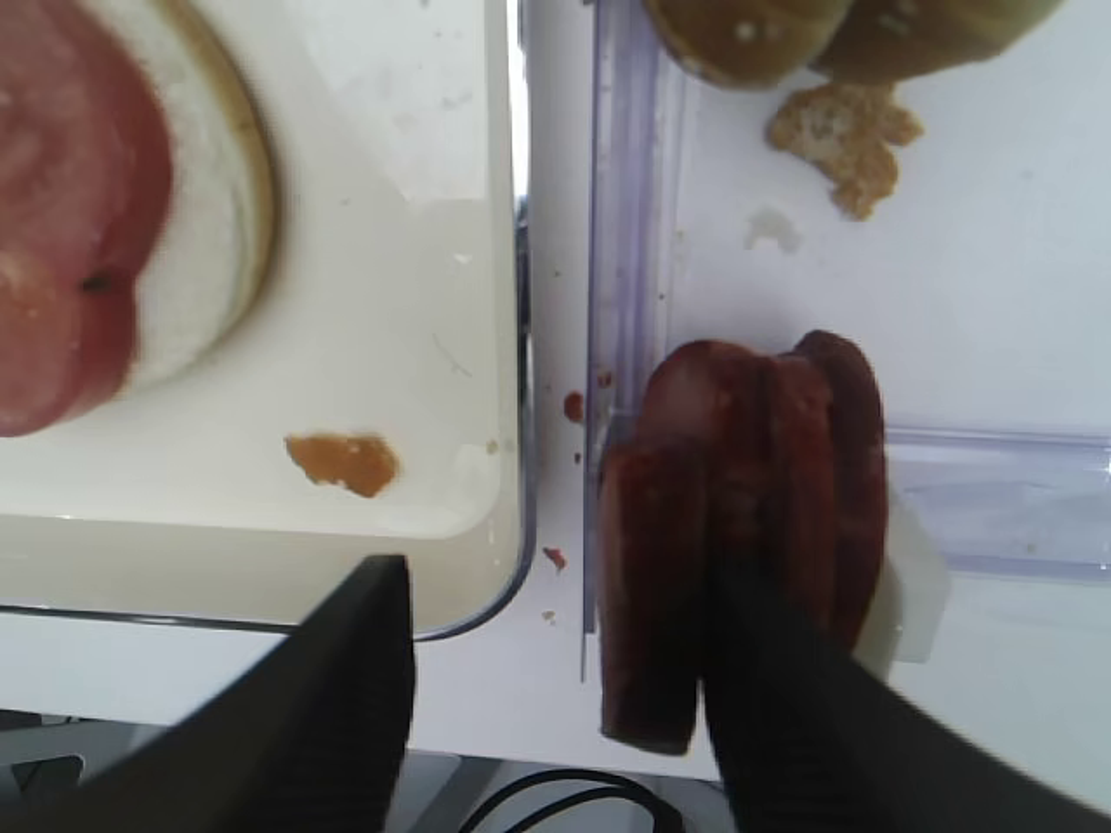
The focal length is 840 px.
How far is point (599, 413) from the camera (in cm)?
18.7
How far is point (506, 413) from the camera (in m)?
0.188
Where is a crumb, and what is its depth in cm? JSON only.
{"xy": [835, 125], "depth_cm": 15.7}
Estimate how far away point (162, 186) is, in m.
0.156
